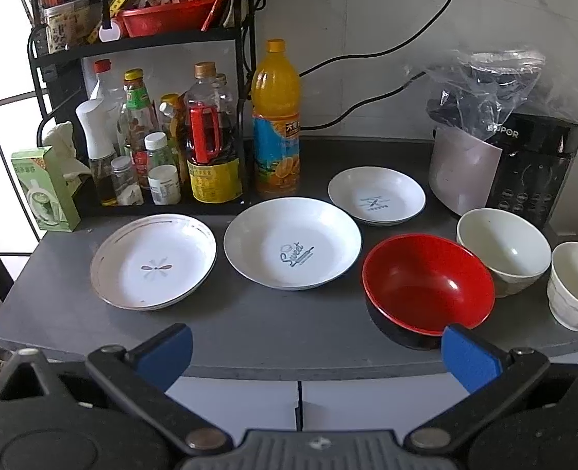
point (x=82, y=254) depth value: 60.3 cm
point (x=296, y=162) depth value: 66.2 cm
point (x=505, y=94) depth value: 46.2 cm
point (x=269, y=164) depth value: 64.6 cm
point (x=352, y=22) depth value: 64.2 cm
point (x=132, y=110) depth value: 60.9 cm
